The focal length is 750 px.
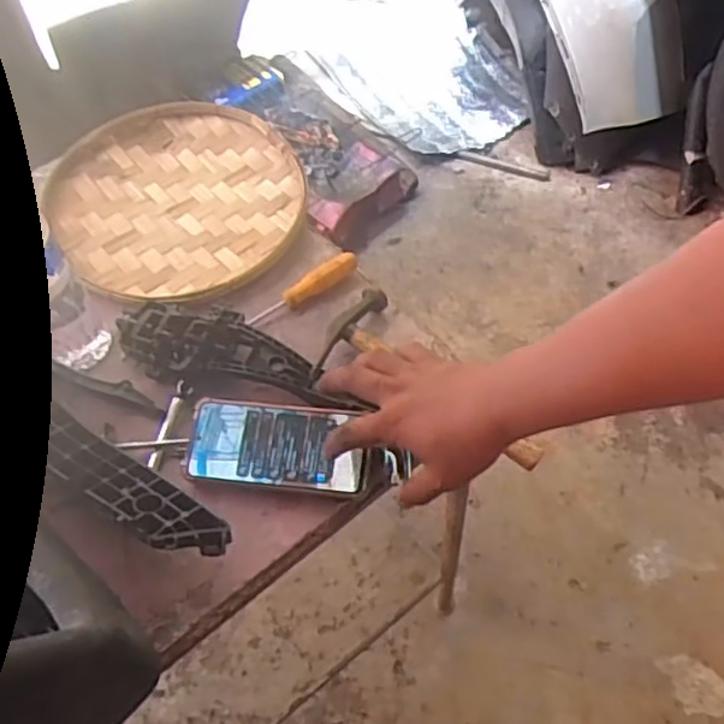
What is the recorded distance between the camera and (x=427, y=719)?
119.5cm

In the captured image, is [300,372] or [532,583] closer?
[300,372]

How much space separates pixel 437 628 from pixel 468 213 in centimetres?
92.2

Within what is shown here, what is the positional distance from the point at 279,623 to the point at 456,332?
0.670 meters

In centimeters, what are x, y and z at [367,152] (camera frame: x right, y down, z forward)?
(1.2, -46.4, 165.3)

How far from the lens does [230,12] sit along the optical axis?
62.38 inches

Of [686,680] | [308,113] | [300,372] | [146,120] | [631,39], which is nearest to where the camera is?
[300,372]

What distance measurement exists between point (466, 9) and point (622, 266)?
830 mm

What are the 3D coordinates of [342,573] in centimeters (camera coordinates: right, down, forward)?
(-3.5, 37.5, 133.0)

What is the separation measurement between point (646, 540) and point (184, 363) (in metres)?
1.004

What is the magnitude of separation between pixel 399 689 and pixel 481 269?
885 mm

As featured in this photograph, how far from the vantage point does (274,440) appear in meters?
0.663

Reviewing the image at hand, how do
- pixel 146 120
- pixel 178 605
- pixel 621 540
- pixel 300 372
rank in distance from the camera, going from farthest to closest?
pixel 621 540, pixel 146 120, pixel 300 372, pixel 178 605

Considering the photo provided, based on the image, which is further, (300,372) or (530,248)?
(530,248)

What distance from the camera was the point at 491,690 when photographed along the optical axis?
1221 millimetres

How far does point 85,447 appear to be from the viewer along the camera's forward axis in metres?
0.645

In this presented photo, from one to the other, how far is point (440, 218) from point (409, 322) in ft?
3.297

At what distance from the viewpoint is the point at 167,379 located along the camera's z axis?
2.339 ft

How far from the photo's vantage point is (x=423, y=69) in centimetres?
188.4

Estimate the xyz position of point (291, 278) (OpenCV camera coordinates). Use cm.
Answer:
(-7.4, -8.8, 78.9)

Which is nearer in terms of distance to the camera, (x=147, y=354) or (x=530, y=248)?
(x=147, y=354)

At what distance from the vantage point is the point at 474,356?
1.500 meters

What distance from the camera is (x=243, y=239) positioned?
2.674 ft
